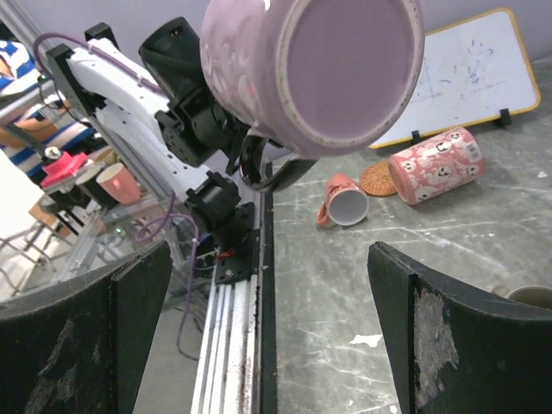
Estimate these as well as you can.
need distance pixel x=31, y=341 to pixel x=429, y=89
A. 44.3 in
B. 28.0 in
B

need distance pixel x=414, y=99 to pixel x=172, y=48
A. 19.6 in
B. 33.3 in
A

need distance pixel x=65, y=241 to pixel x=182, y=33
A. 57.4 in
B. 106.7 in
B

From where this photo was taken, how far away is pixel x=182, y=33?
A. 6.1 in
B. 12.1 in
B

